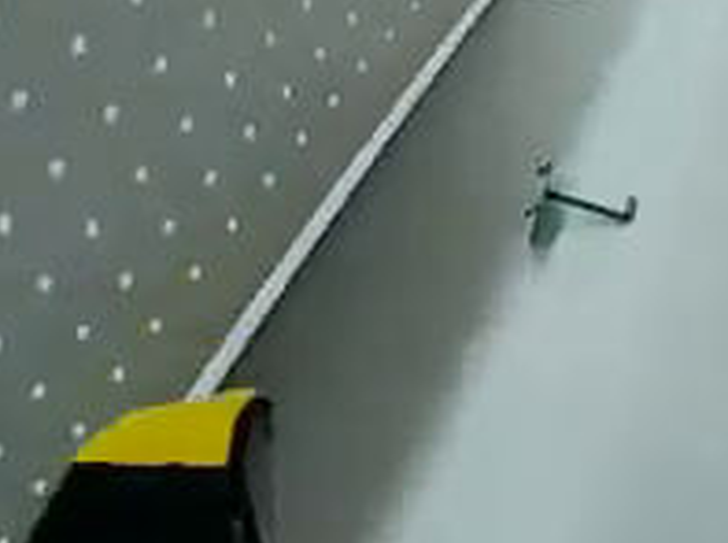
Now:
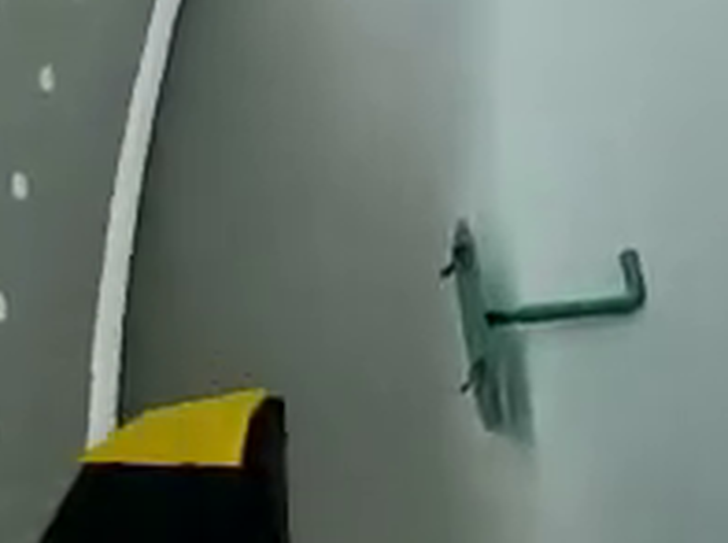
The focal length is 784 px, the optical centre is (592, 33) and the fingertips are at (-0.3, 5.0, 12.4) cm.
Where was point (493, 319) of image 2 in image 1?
[551, 195]
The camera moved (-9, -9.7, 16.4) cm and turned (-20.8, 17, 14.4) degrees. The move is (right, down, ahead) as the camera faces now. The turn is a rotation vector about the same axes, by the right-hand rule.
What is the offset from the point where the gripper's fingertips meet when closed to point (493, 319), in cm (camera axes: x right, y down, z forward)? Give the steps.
In image 1: (551, 195)
Lens distortion: significant, but it mostly cancels in the depth
Corrected for the turn = (551, 195) rotated by (20.8, -17, -14.4) degrees = (316, -55)
Disparity in y = -55 - 319 = -374 px
Pixels from centre = -55 - 33 = -88 px
Depth = (focal length * move down - pixels from centre * move ahead) / disparity = (784 * (-9.7) - (-88) * 16.4) / (-374) = (-7604.8 - (-1443.2)) / (-374) = -6161.6 / (-374) = 16.5 cm
Right of the camera ≈ -2.2 cm
Down from the camera ≈ 6.4 cm
From the fingertips = (right, down, depth) - fingertips = (-2.2, 6.4, 16.5) - (-0.3, 5.0, 12.4) = (-1.9, 1.4, 4.1) cm
Would the fingertips close on that exact spot? no
